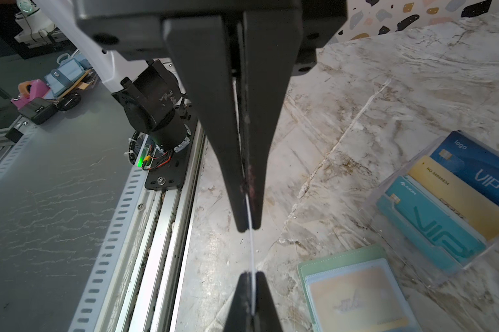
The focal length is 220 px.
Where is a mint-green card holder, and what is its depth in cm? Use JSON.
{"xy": [308, 266], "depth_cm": 26.6}
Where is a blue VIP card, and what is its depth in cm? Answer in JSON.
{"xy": [491, 172], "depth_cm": 22.8}
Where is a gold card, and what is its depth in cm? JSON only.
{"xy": [461, 196], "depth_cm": 23.1}
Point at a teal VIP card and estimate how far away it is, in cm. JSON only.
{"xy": [430, 227], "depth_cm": 23.8}
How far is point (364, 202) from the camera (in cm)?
30.0
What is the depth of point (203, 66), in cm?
7.1
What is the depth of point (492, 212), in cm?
21.4
